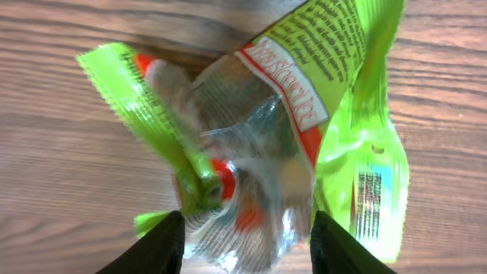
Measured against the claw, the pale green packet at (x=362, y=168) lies right.
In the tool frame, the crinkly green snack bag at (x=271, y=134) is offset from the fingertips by 1.2 cm to the right, 2.9 cm up and 2.1 cm forward.
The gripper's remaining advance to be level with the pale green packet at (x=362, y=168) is 4.6 cm.
